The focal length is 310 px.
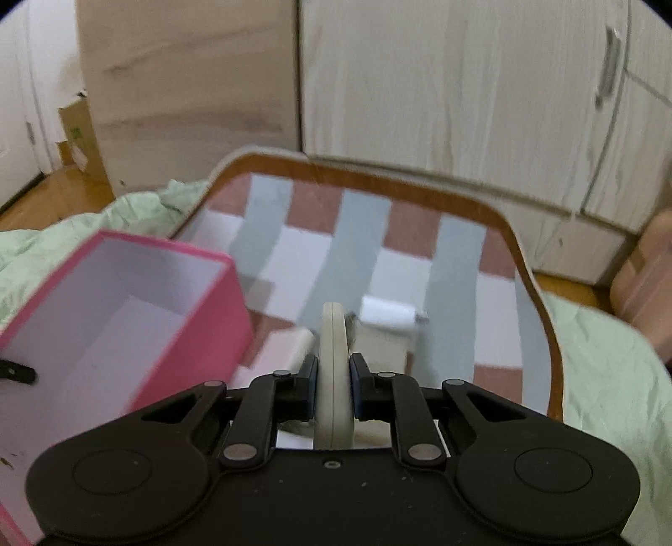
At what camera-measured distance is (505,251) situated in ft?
1.22

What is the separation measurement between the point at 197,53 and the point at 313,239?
320 mm

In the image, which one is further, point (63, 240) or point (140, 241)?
point (63, 240)

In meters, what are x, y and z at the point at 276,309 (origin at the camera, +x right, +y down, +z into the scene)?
(-0.061, 0.022, 0.350)

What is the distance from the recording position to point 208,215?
1.436 feet

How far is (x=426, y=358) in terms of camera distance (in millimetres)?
303

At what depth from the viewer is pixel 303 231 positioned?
0.41 metres

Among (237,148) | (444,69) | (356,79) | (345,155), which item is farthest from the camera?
(237,148)

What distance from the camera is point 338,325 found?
14.0cm

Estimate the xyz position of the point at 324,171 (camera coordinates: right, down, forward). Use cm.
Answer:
(-0.7, -15.3, 38.6)

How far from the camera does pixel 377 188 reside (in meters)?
0.38

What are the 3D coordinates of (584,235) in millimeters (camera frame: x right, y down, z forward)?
(368, -79, 339)

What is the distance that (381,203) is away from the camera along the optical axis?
0.39m

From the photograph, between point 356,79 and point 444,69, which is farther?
point 356,79

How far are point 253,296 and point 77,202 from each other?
71.8 centimetres

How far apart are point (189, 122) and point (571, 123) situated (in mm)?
519

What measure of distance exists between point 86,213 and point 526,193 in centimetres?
81.5

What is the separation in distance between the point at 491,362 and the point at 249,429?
0.969ft

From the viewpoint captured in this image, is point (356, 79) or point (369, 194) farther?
point (369, 194)

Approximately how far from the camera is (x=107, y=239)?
0.29m

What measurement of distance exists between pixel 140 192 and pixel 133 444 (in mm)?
586

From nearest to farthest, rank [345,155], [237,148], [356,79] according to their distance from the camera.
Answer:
1. [356,79]
2. [345,155]
3. [237,148]

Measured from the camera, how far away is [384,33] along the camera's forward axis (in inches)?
9.42
